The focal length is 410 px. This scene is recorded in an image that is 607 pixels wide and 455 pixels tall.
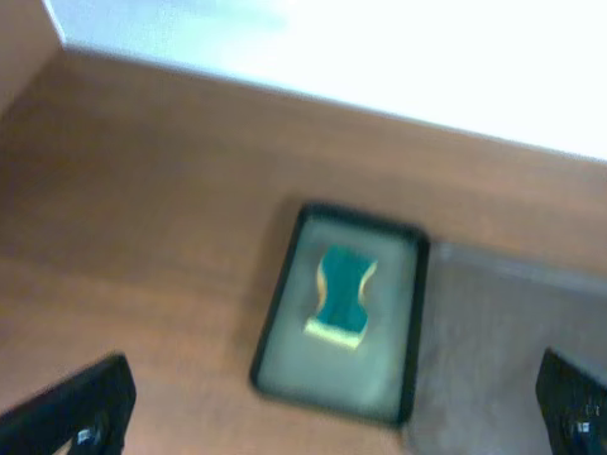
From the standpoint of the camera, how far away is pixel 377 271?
570 mm

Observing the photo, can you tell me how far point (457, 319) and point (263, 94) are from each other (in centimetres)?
50.9

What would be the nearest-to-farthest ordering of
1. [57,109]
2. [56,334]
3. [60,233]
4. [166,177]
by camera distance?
[56,334], [60,233], [166,177], [57,109]

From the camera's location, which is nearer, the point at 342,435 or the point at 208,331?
the point at 342,435

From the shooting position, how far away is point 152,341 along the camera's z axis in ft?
1.666

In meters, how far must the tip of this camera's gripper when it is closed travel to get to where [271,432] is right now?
0.417

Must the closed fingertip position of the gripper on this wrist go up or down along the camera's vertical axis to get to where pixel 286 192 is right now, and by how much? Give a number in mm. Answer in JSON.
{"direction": "up", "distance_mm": 88}

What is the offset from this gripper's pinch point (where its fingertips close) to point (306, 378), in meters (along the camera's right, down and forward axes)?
(-0.003, 0.146, 0.395)

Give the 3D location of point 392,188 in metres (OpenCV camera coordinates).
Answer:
(0.146, -0.063, 0.661)

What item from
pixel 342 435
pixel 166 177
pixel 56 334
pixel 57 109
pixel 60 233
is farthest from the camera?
pixel 57 109

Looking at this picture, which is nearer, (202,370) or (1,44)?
(202,370)

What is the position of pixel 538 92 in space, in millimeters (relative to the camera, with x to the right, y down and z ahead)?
(395, -227, 656)

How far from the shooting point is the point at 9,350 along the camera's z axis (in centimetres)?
49.4

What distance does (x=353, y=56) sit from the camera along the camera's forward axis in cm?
68.4

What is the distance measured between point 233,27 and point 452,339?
1.952ft

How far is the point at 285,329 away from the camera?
519 millimetres

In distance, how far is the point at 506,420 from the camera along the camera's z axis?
47.5 centimetres

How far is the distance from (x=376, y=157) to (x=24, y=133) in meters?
0.556

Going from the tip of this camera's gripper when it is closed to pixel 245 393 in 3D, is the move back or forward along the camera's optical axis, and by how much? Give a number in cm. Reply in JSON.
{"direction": "forward", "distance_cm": 38.6}

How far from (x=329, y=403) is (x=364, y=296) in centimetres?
14.4

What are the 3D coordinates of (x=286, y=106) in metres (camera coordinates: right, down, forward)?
(-0.029, -0.217, 0.744)

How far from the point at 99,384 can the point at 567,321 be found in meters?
0.627

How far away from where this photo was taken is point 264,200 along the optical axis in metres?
0.631

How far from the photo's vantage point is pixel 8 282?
537 mm

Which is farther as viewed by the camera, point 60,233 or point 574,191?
point 574,191

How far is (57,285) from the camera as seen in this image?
54.0 centimetres

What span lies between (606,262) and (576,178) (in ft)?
0.564
